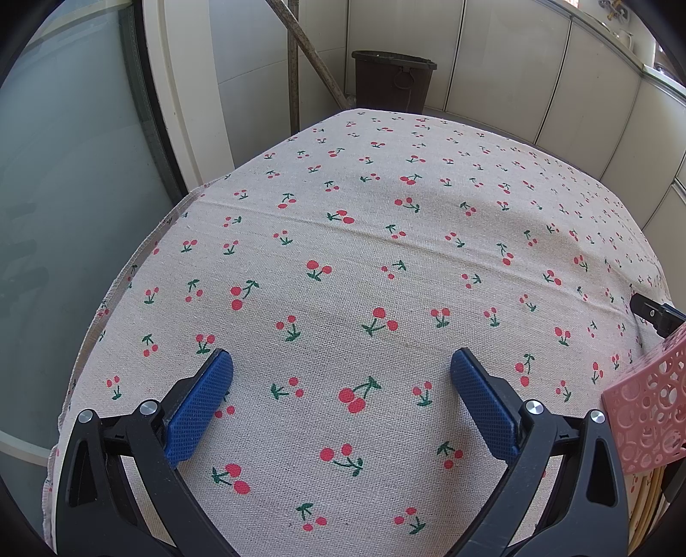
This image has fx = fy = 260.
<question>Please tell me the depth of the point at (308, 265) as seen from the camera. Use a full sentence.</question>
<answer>The depth of the point at (308, 265) is 13.2 cm.</answer>
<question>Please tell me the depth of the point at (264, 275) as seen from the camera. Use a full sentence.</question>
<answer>The depth of the point at (264, 275) is 12.8 cm.</answer>
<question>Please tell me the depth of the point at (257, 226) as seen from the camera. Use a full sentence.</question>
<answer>The depth of the point at (257, 226) is 14.8 cm.</answer>
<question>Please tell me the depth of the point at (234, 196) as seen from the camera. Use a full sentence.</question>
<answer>The depth of the point at (234, 196) is 16.5 cm.</answer>
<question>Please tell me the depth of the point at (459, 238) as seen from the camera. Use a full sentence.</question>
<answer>The depth of the point at (459, 238) is 14.6 cm.</answer>
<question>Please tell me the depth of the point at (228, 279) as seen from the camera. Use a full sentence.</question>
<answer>The depth of the point at (228, 279) is 12.6 cm.</answer>
